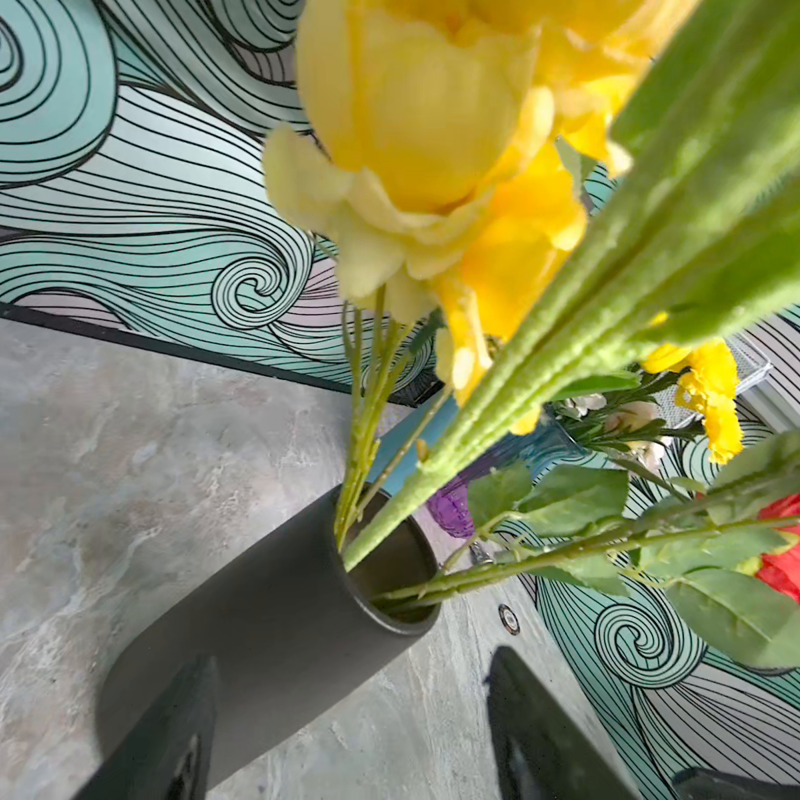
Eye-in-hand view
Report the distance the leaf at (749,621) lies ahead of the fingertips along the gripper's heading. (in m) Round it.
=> ~0.07 m.
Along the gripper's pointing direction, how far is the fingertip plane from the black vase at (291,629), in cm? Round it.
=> ~7 cm.
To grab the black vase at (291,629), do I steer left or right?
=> Left.
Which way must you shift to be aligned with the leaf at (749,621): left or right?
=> Right.
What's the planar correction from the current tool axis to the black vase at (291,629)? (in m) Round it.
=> 0.03 m left, then 0.08 m down.
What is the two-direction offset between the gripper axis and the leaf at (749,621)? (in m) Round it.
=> 0.17 m right, then 0.07 m down.
